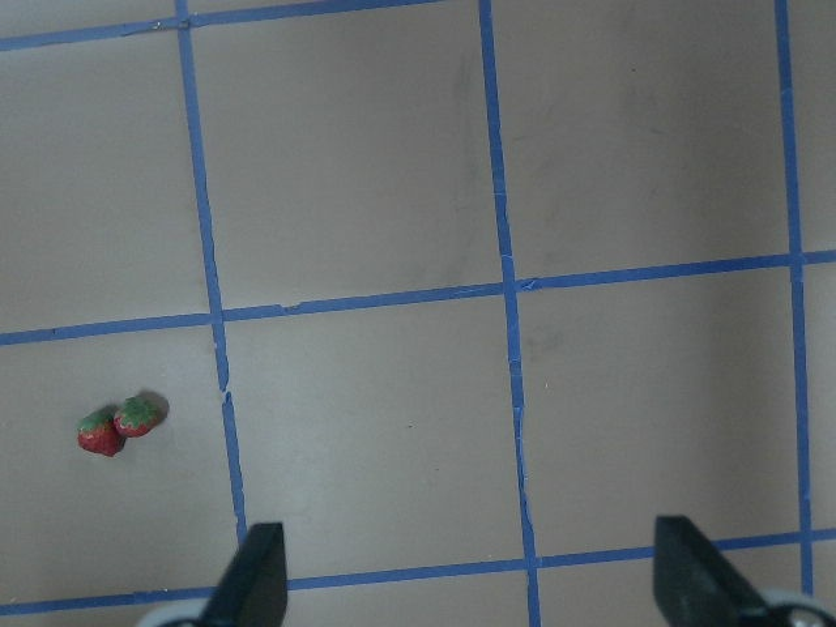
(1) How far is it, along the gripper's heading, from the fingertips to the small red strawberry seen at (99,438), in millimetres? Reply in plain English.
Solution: The approach-axis offset between the TCP and the small red strawberry seen at (99,438) is 317 millimetres.
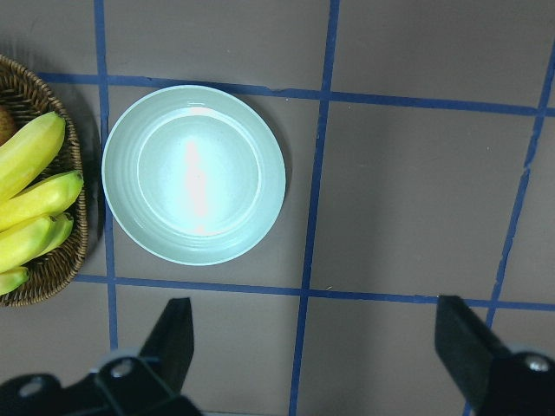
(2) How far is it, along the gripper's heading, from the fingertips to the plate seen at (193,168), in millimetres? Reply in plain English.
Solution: The approach-axis offset between the TCP and the plate seen at (193,168) is 301 millimetres.
